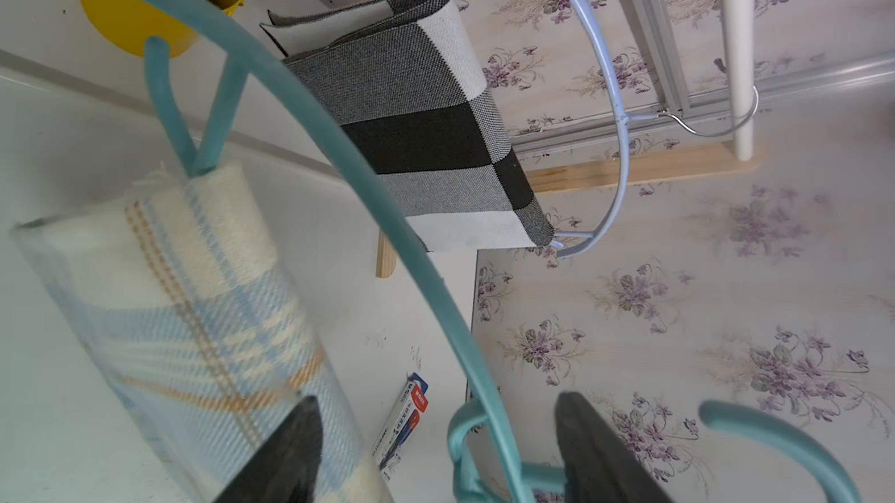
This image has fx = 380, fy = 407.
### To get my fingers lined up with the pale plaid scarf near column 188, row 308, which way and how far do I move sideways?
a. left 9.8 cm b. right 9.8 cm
a.

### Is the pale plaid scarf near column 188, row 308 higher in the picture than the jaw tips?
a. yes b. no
a.

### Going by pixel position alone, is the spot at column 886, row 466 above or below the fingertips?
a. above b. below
b.

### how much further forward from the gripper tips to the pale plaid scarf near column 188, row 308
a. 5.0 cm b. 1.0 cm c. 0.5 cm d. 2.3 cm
a.

